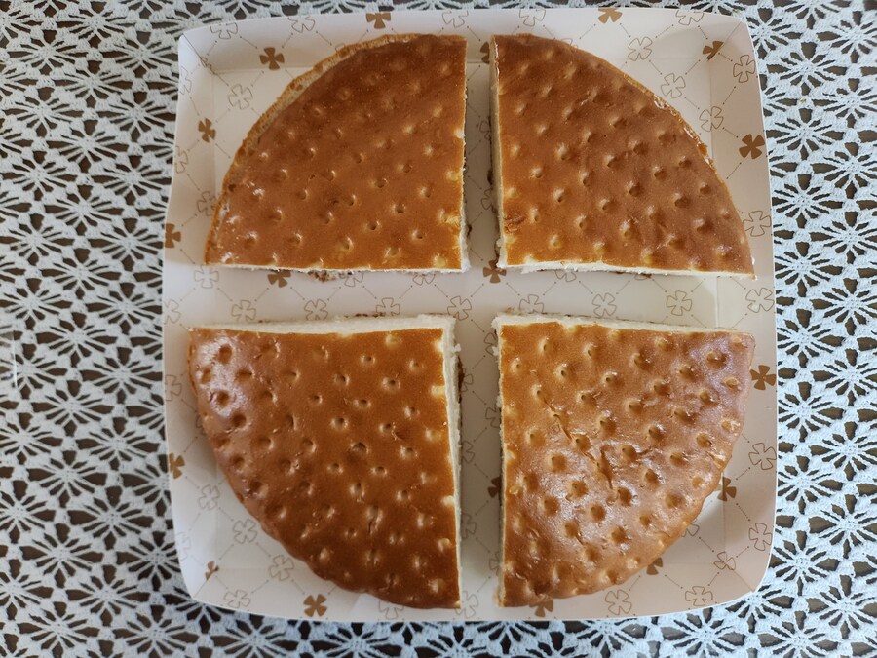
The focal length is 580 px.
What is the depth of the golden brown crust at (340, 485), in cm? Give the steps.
Opposite edges: (395, 326), (397, 605)
Actual size ~ 14.6 cm
Size in the image = sqrt((397 - 395)**2 + (605 - 326)**2) = 279 px
Depth = focal length * actual size / size in the image = 580 * 14.6 / 279 = 30.4 cm
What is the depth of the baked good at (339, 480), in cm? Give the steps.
Opposite edges: (405, 318), (405, 607)
Actual size ~ 15.2 cm
Size in the image = 607 - 318 = 289 px
Depth = focal length * actual size / size in the image = 580 * 15.2 / 289 = 30.5 cm
